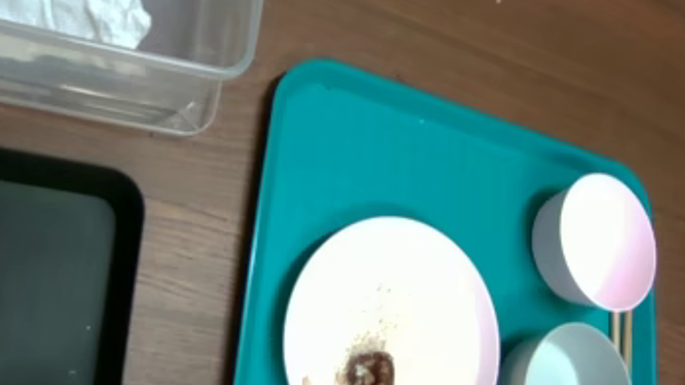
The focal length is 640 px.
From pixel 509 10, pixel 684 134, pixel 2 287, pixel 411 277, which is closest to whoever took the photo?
pixel 2 287

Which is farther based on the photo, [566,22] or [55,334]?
[566,22]

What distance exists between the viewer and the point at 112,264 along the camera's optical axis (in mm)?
397

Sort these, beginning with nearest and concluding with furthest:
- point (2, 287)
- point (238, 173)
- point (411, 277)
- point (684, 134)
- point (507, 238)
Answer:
point (2, 287)
point (238, 173)
point (411, 277)
point (507, 238)
point (684, 134)

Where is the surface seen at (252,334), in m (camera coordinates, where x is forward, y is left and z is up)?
(0.429, 0.062, -0.097)

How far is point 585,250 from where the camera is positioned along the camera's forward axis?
0.586 meters

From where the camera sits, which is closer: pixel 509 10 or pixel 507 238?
pixel 507 238

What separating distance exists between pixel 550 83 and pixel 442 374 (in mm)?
315

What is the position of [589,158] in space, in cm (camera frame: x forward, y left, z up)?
(62.2, -23.7, 3.3)

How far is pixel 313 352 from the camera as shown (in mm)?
443

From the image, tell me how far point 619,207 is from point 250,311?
359 millimetres

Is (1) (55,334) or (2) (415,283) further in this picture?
(2) (415,283)

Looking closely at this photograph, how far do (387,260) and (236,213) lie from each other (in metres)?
0.121

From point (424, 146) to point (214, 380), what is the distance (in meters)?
0.257

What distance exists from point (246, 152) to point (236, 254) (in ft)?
0.247

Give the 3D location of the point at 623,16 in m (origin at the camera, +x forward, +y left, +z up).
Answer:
(0.718, -0.310, 0.194)

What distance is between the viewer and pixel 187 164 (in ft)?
1.444

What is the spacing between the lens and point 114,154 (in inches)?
16.42

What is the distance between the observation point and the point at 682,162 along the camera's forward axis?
0.714 metres

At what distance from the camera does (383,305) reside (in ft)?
1.572

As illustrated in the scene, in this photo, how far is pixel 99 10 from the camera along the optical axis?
0.379 meters

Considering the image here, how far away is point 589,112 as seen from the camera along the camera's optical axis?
2.155ft

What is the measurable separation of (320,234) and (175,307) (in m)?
0.121
